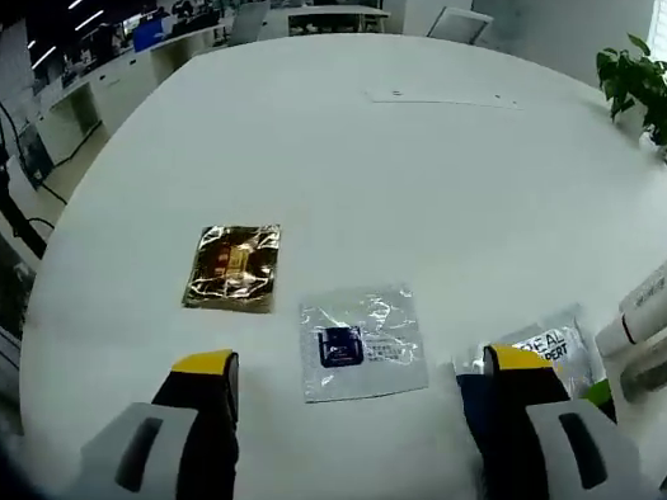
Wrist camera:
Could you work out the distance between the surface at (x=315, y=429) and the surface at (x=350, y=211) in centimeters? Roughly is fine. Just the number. 15
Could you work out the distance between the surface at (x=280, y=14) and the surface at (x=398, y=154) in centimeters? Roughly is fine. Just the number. 213
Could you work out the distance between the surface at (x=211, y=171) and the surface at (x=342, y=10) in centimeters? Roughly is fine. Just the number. 237
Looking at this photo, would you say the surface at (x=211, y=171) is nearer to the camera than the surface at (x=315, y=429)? No.
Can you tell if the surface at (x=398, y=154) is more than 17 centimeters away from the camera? Yes.
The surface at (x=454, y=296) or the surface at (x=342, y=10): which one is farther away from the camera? surface at (x=342, y=10)
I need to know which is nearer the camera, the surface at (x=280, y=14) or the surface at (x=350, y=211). surface at (x=350, y=211)
